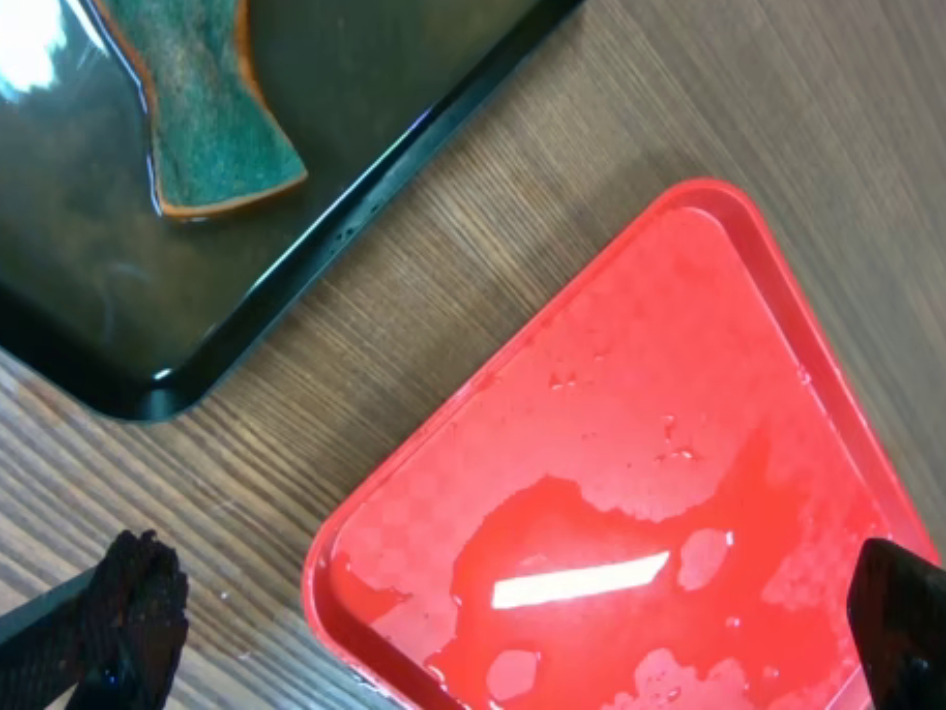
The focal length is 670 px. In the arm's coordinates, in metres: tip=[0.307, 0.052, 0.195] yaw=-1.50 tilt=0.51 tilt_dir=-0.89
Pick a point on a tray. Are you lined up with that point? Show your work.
Tray: at (127, 299)
Spot straight below the gripper: (305, 341)
Error right in the image ≈ -0.064 m
Error up in the image ≈ 0.021 m
Image right, in the arm's axes = (cos(yaw), sin(yaw)) = (cos(-1.50), sin(-1.50)) = (0.071, -0.997)
Image up, in the arm's axes = (-sin(yaw), cos(yaw)) = (0.997, 0.071)
Move = error right × image right + error up × image up = -0.064 × (0.071, -0.997) + 0.021 × (0.997, 0.071) = (0.016, 0.065) m
Target = tip + move = (0.307, 0.052) + (0.016, 0.065) = (0.323, 0.117) m
Distance to move = √(0.016² + 0.065²) = 0.067 m
Lined up (within 0.02 m)? 0.067 ≥ 0.02, so no
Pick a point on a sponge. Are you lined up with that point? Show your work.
Sponge: at (172, 7)
Spot straight below the gripper: (305, 341)
Error right in the image ≈ -0.041 m
Error up in the image ≈ 0.116 m
Image right, in the arm's axes = (cos(yaw), sin(yaw)) = (cos(-1.50), sin(-1.50)) = (0.071, -0.997)
Image up, in the arm's axes = (-sin(yaw), cos(yaw)) = (0.997, 0.071)
Move = error right × image right + error up × image up = -0.041 × (0.071, -0.997) + 0.116 × (0.997, 0.071) = (0.113, 0.049) m
Target = tip + move = (0.307, 0.052) + (0.113, 0.049) = (0.420, 0.101) m
Distance to move = √(0.113² + 0.049²) = 0.123 m
Lined up (within 0.02 m)? 0.123 ≥ 0.02, so no
